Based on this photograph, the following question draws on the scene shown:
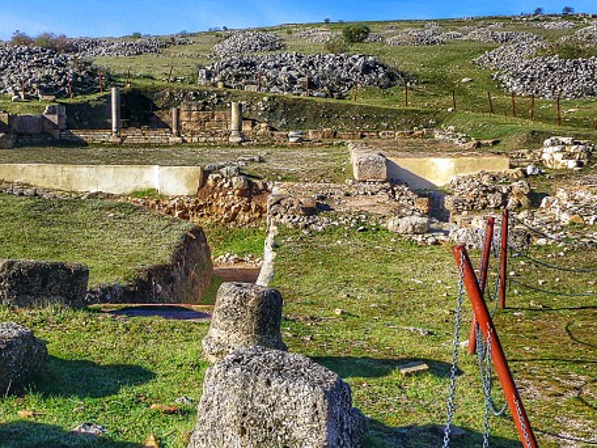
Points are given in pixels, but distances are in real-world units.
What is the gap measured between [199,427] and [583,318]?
6752 millimetres

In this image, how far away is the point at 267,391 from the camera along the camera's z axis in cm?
556

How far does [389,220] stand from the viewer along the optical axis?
16689 millimetres

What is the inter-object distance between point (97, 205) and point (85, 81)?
17.3 metres

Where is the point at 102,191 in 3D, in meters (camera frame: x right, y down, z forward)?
(-4.94, -0.81, 19.71)

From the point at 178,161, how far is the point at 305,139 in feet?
21.8

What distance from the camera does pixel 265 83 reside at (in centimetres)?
3575

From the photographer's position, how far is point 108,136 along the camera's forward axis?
91.0ft

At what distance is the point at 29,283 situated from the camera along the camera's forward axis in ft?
31.9

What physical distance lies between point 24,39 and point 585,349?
1784 inches

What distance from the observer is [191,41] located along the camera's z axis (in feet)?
208

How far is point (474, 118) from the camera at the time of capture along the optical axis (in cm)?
2849

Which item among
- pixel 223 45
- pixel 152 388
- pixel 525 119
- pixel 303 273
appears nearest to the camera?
pixel 152 388

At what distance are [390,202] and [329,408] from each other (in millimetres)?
12886

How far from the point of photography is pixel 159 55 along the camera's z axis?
5139 centimetres

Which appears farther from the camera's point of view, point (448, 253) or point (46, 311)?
point (448, 253)

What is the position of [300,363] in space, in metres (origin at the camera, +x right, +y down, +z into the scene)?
(0.01, 1.03, 5.82)

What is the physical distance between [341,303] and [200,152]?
1439cm

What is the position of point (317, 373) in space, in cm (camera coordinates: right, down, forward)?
(13, 108, 567)

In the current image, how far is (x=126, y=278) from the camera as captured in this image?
12.1 metres

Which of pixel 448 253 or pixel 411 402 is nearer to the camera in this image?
pixel 411 402

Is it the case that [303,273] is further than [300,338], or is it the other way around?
[303,273]

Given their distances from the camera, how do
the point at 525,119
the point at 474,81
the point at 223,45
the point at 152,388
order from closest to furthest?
the point at 152,388 < the point at 525,119 < the point at 474,81 < the point at 223,45
